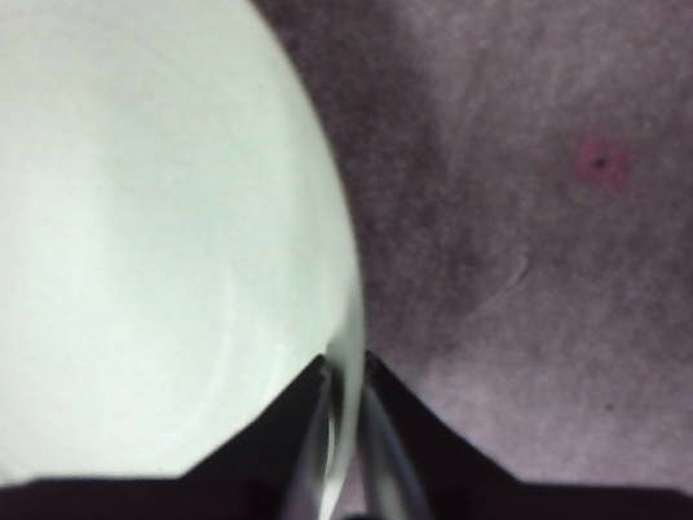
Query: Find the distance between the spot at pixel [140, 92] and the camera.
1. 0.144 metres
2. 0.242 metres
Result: 1
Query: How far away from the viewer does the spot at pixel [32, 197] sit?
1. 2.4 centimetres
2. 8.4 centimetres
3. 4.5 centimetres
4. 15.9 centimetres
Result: 4
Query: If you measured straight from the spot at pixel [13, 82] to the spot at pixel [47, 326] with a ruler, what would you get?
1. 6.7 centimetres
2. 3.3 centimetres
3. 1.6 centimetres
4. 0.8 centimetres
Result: 1
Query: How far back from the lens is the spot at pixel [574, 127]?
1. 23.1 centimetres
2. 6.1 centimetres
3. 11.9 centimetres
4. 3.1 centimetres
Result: 3
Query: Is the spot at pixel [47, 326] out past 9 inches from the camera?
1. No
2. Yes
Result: 1
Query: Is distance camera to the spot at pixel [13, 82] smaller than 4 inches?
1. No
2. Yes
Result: 1
